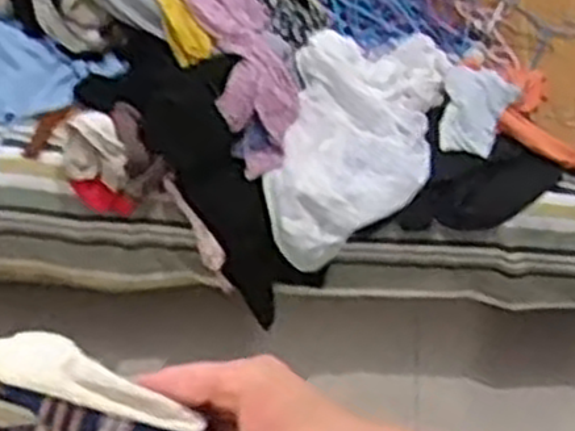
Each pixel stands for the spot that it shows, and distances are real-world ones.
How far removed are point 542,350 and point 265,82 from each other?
77.4 cm

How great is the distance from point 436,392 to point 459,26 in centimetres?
85.8

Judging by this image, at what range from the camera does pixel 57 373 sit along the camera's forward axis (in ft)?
1.512

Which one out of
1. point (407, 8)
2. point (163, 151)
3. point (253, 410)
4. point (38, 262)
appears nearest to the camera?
point (253, 410)

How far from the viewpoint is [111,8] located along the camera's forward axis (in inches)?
77.97

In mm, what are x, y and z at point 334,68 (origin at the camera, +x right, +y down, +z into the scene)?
(92, -284, 1892)

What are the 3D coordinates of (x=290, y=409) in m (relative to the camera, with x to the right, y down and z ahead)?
(0.001, 0.091, 0.457)

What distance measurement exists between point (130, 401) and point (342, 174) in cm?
134.3

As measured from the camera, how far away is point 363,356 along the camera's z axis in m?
1.998

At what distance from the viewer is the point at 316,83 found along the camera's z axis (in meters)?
1.865

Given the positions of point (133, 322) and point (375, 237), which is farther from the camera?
point (133, 322)

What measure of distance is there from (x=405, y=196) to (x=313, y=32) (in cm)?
42.0

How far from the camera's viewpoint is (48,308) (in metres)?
2.045

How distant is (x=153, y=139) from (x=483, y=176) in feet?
1.984

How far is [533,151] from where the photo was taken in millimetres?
1820

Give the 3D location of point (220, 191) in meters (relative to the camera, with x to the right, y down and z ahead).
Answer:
(-0.118, -0.043, 1.758)

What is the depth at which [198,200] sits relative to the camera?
69.58 inches

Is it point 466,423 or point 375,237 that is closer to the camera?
point 375,237

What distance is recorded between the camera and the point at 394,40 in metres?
2.077

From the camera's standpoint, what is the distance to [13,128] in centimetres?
189.3

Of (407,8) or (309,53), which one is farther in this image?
(407,8)

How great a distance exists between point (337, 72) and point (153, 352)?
2.315 feet

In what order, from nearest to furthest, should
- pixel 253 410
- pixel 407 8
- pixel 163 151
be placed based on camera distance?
pixel 253 410 < pixel 163 151 < pixel 407 8
